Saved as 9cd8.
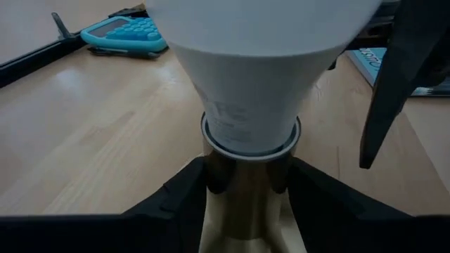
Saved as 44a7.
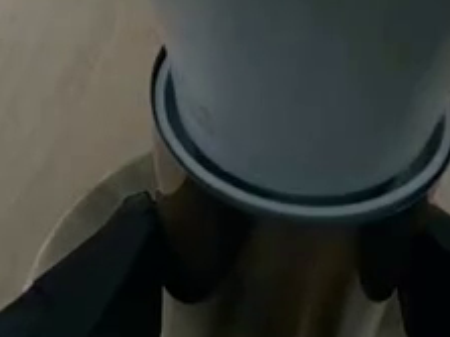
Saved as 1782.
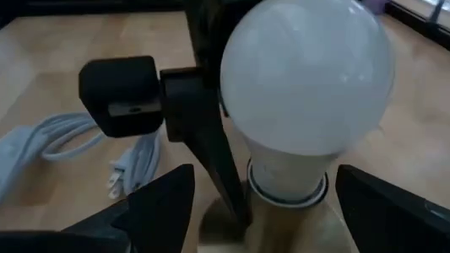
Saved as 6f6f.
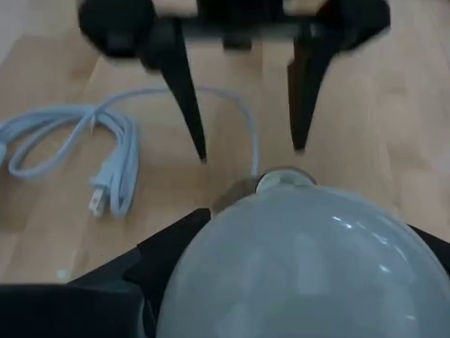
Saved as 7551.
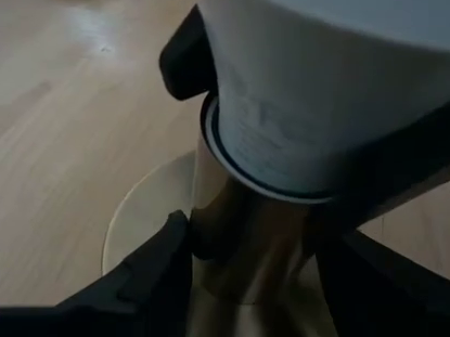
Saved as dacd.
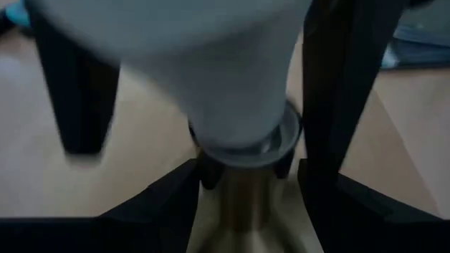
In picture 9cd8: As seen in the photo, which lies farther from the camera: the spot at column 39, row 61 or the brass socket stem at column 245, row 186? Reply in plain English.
Comparing the spot at column 39, row 61 with the brass socket stem at column 245, row 186, the object at greater depth is the spot at column 39, row 61.
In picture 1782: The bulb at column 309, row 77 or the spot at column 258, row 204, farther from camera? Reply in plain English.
In terms of distance to the camera, between the bulb at column 309, row 77 and the spot at column 258, row 204 the larger belongs to the spot at column 258, row 204.
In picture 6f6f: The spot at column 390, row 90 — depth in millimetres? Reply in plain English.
The z-distance from the camera to the spot at column 390, row 90 is 339 mm.
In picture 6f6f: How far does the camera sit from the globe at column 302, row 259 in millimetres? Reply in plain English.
The distance between the camera and the globe at column 302, row 259 comes out to 60 mm.
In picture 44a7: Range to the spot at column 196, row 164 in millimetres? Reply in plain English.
The range from the camera to the spot at column 196, row 164 is 76 mm.
